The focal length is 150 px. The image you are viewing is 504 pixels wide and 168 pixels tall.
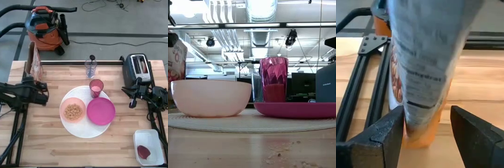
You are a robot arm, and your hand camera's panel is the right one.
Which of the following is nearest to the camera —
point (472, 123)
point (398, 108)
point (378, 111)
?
point (472, 123)

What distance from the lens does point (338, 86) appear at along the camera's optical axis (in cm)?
31.7

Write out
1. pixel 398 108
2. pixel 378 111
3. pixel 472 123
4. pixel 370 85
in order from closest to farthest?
pixel 472 123, pixel 398 108, pixel 378 111, pixel 370 85

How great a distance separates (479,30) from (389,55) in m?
1.598

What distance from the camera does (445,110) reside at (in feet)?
0.940

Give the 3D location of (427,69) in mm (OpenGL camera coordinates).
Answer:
(3, 6, -65)

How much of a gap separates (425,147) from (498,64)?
0.791 ft

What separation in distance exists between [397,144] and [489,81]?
0.287 meters

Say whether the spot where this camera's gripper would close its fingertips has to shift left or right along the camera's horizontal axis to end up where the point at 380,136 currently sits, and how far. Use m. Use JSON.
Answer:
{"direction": "left", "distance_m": 0.022}

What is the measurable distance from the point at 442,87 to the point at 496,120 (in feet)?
0.804

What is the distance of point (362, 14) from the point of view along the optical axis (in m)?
1.434

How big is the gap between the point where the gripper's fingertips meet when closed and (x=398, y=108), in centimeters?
2.3

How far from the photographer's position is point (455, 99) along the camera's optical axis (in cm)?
29.7

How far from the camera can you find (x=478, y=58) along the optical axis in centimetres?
35.4

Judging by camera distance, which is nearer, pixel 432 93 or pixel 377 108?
pixel 432 93

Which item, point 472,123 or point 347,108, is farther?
point 347,108

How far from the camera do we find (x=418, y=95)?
0.257 feet

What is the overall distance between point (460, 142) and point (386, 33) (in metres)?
1.271

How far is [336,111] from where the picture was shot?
285 millimetres

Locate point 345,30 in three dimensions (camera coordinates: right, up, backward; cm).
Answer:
(-94.7, 68.1, -186.7)

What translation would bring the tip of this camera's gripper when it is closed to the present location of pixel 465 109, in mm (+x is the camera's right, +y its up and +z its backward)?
(80, -28, -177)

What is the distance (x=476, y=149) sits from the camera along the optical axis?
7.1cm

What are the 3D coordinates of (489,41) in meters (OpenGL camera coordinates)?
(0.164, 0.100, -0.364)

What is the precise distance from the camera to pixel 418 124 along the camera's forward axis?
0.327 feet

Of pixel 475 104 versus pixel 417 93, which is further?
pixel 475 104

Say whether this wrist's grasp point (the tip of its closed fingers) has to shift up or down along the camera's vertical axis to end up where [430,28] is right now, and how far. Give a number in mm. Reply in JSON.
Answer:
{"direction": "up", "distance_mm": 39}

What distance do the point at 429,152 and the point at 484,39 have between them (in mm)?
285
